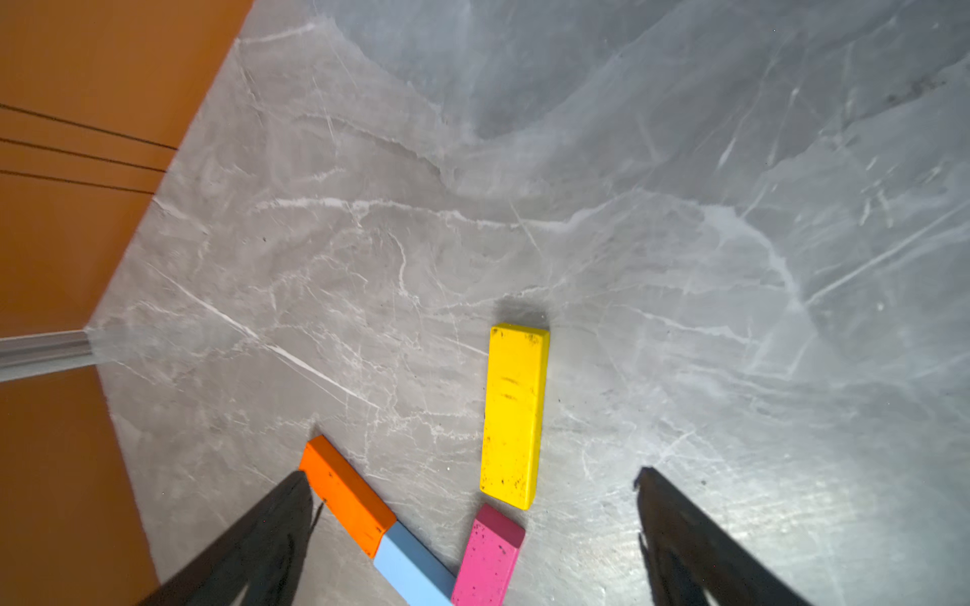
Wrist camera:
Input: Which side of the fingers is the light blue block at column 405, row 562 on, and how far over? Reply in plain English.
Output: Measured left/right from the fingertips, the light blue block at column 405, row 562 sits 0.047 metres left.
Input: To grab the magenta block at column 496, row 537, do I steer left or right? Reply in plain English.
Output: To center on the magenta block at column 496, row 537, the arm must translate right.
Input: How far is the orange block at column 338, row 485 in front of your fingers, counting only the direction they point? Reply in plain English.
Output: Along where the gripper points, the separation between its tips and the orange block at column 338, row 485 is 0.103 metres.
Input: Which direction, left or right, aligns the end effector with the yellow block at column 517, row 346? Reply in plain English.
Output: The yellow block at column 517, row 346 lies to the gripper's right.
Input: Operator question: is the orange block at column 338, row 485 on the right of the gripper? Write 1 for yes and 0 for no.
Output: 0
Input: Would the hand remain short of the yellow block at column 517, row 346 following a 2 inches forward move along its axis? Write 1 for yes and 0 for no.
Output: 1
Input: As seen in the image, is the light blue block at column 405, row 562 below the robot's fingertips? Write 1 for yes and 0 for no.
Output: 1.
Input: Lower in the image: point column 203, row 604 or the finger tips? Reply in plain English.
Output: Point column 203, row 604 is lower in the image.
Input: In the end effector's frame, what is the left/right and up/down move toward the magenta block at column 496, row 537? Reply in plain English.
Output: To line the gripper up with the magenta block at column 496, row 537 in its own frame, it should move 0.012 metres right and 0.113 metres down.
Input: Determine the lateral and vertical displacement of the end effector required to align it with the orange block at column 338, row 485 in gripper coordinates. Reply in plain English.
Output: Aligning the claw with the orange block at column 338, row 485 in gripper coordinates takes 0.102 metres left and 0.141 metres down.
